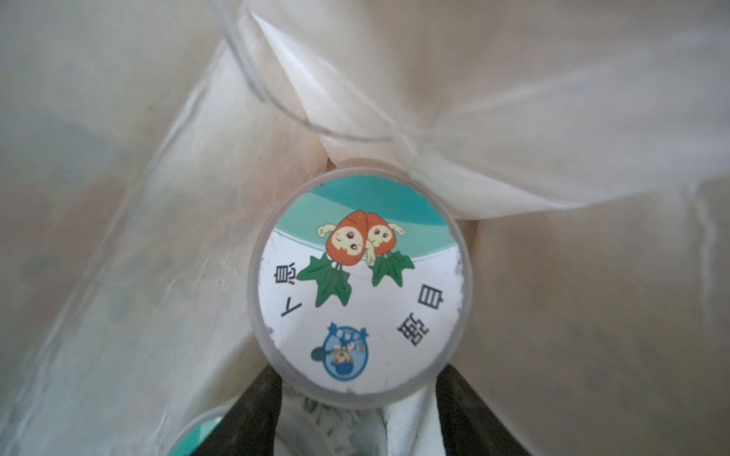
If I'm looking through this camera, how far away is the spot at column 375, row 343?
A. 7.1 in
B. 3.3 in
B
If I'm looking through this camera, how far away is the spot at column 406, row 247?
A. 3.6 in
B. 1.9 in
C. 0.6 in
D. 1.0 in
A
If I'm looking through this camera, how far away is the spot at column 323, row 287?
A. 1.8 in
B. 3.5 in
B
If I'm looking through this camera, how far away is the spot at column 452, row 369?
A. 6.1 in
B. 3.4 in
B
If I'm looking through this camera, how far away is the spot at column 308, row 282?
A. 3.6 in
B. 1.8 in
A
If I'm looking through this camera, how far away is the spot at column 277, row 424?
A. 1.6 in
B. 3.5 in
B
